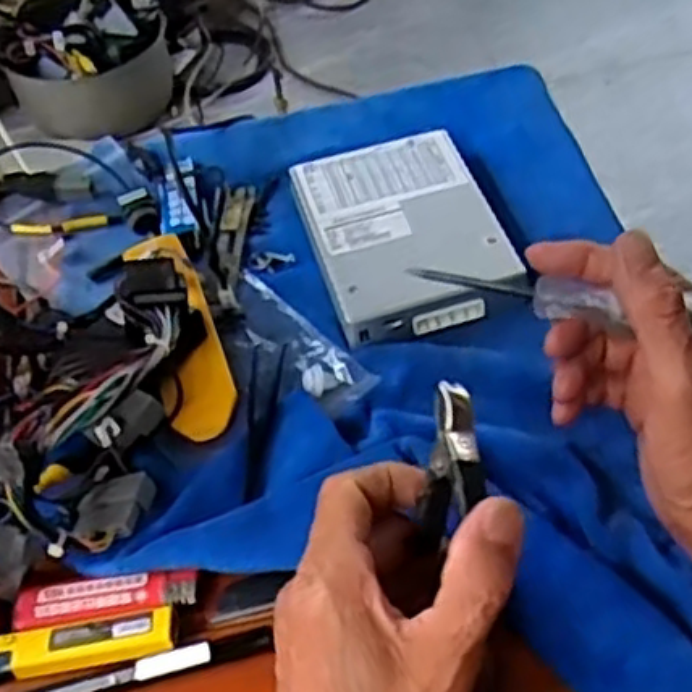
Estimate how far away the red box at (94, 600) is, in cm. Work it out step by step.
Opposite edges: (12, 611), (196, 583)
Physical size: about 8.4 cm
Size in the image = sqrt((196 - 12)^2 + (611 - 583)^2) = 186 px
Focal length: about 950 px
Depth = focal length * physical size / size in the image = 950 * 8.4 / 186 = 42.9 cm
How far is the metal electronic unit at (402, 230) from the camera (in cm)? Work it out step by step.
Opposite edges: (376, 144), (442, 330)
Physical size: about 11.6 cm
Size in the image = sqrt((442 - 376)^2 + (330 - 144)^2) = 197 px
Depth = focal length * physical size / size in the image = 950 * 11.6 / 197 = 55.9 cm
